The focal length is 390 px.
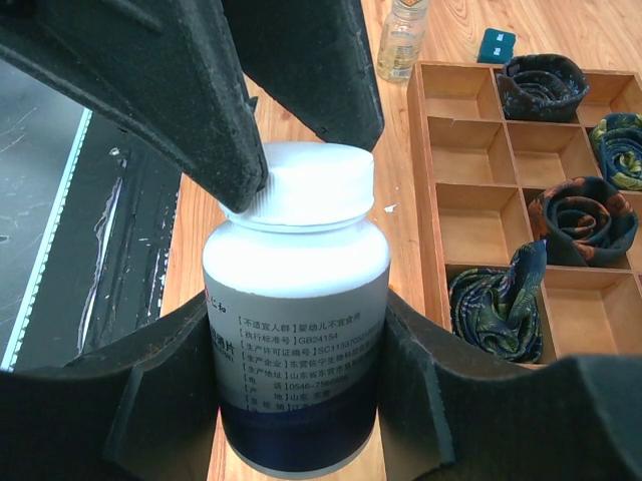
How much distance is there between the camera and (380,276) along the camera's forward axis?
0.094 m

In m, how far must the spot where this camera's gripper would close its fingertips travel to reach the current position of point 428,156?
0.282

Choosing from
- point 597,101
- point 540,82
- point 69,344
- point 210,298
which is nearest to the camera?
point 210,298

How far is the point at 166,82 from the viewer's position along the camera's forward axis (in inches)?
2.90

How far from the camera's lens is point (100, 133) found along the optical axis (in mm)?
449

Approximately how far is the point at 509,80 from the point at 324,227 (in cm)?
40.5

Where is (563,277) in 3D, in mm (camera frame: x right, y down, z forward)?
(218, 35, 344)

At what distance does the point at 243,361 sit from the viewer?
0.094m

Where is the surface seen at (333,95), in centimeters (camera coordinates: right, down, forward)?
(0.4, -3.8, 10.4)

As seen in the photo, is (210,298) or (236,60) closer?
(236,60)

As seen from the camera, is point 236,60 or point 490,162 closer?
point 236,60

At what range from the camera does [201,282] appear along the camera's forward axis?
0.373m

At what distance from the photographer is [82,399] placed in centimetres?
5.2

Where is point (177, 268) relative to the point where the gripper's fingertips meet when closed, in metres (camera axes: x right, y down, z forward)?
(-0.131, 0.010, 0.230)

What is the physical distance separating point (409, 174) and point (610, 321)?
237 millimetres

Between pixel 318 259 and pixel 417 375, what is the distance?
0.103 feet

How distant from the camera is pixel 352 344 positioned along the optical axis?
94 mm

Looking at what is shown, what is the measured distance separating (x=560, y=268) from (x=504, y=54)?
308 mm

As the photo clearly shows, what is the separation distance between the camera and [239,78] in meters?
0.071

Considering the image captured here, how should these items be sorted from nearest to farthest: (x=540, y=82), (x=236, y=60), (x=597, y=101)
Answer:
(x=236, y=60) → (x=540, y=82) → (x=597, y=101)

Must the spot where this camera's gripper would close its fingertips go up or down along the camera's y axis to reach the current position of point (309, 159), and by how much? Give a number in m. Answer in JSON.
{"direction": "up", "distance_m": 0.037}

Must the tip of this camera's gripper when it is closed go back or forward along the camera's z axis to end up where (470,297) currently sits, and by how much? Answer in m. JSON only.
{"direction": "forward", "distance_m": 0.164}

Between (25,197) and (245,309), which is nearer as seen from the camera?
(245,309)

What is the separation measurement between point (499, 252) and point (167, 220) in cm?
33.9

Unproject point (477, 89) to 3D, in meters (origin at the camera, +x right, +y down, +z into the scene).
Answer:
(0.195, -0.181, 0.472)

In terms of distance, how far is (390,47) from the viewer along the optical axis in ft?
1.529

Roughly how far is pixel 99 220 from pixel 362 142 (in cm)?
37.5
